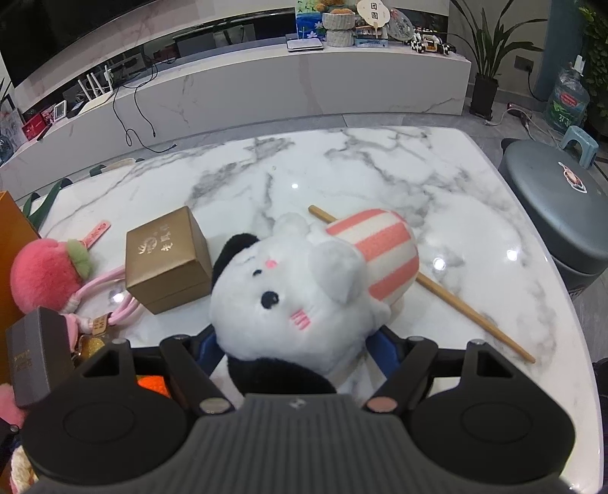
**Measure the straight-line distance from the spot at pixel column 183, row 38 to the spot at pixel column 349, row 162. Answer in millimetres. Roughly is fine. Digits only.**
1341

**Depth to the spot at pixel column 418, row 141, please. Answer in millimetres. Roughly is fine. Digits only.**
305

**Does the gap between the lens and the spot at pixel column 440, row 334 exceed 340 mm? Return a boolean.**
False

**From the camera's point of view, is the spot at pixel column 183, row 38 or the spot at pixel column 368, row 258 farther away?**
spot at pixel column 183, row 38

